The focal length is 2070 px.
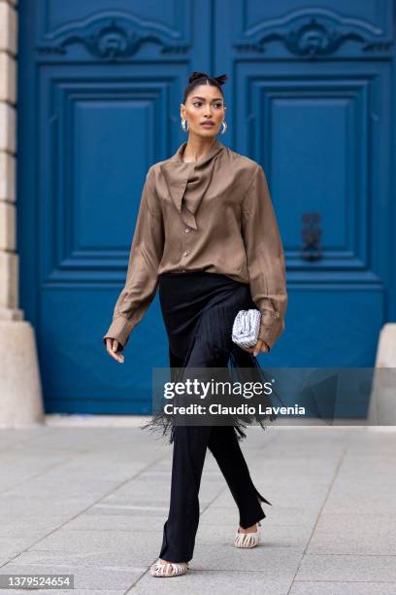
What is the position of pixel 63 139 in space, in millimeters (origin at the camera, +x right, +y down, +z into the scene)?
(-1034, -1213, 15928)

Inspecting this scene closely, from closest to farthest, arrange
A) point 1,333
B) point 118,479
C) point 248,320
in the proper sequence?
point 248,320
point 118,479
point 1,333

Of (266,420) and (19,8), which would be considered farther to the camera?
(19,8)

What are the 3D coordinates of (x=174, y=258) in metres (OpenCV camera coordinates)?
(-0.09, -0.15, 7.91)

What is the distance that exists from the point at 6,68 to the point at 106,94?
0.80 meters

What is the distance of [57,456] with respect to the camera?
12744 millimetres

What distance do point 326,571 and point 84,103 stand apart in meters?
8.89

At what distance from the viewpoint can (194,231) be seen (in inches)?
309

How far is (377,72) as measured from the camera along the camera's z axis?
610 inches

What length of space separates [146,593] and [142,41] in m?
9.36

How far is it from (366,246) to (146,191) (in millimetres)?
7469

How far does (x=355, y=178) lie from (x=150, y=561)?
7960 millimetres

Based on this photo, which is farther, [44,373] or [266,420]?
[44,373]

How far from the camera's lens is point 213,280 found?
7814 millimetres

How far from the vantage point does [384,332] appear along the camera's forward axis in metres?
15.1

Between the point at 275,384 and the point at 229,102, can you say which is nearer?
the point at 275,384

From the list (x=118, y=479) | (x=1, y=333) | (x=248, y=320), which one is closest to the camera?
(x=248, y=320)

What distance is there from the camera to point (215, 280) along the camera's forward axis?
7.81 metres

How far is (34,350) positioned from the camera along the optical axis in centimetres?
1546

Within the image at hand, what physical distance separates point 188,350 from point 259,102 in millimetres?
8012

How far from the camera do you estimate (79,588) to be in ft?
23.3

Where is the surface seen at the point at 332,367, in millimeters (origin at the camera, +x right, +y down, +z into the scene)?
(995, 514, 15327)

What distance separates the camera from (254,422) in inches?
331
